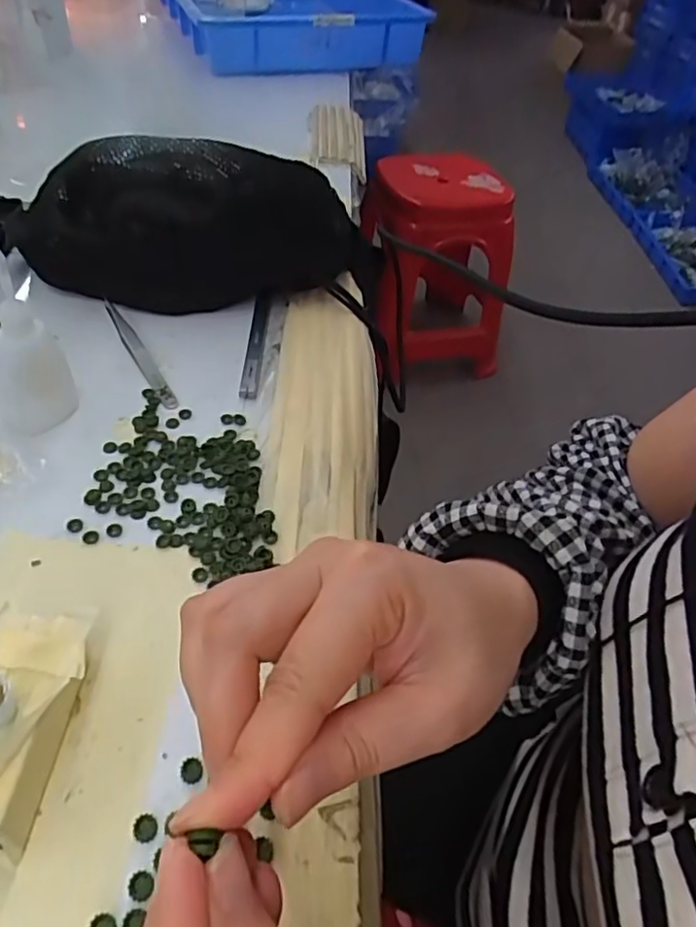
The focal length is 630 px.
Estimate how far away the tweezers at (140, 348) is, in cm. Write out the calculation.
Edge pixels: (106, 301), (174, 409)
Actual span across the view ≈ 9.0 cm
Span in pixels = √((174 − 106)² + (409 − 301)²) = 128 px
Depth = focal length × actual span / span in pixels = 630 × 9.0 / 128 = 44.3 cm
